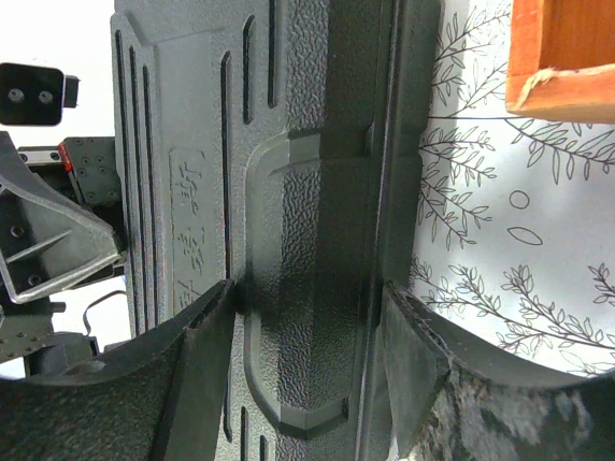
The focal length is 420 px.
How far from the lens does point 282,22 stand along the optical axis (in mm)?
114

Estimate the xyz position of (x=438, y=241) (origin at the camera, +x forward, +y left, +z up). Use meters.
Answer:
(0.157, -0.049, -0.004)

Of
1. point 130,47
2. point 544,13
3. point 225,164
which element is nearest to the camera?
point 544,13

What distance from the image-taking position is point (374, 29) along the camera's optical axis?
115 millimetres

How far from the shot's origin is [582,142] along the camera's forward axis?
113mm

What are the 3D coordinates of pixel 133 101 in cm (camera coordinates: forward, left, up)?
(19.0, 7.8, 5.8)

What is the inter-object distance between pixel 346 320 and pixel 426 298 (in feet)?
0.159

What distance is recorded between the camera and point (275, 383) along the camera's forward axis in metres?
0.133

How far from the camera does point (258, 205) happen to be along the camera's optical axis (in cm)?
12.9

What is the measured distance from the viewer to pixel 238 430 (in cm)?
15.7

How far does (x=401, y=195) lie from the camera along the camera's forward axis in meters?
0.139

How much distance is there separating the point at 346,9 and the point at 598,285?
3.95 inches

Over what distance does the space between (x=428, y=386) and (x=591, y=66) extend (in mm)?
74

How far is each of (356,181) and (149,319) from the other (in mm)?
146

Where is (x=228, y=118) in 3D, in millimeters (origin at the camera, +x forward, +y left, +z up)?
(140, 26, 37)

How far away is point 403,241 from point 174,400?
9.6 cm

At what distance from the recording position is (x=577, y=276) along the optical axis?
0.384 feet

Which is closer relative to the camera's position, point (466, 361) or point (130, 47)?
point (466, 361)

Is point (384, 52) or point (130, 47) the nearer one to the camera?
point (384, 52)

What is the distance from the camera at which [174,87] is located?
163 millimetres

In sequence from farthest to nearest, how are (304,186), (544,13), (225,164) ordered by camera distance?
(225,164)
(304,186)
(544,13)

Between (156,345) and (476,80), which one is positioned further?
(476,80)

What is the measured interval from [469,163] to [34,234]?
218 mm
